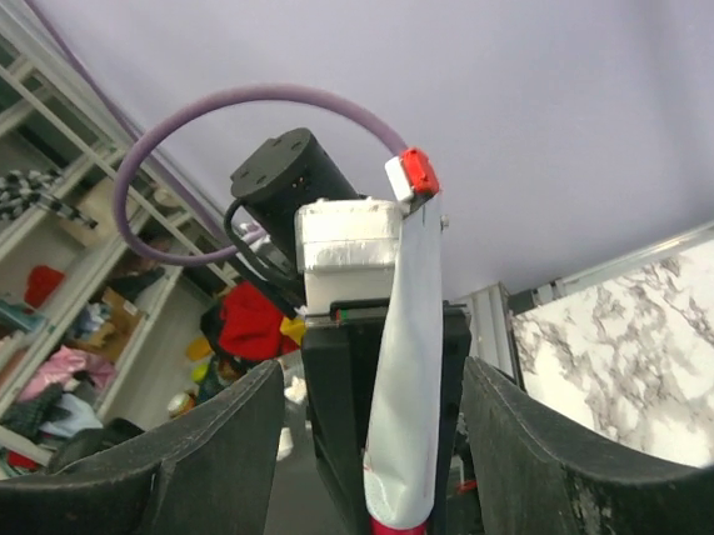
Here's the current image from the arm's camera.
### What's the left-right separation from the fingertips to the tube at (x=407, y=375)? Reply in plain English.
11 mm right to line up with the tube at (x=407, y=375).

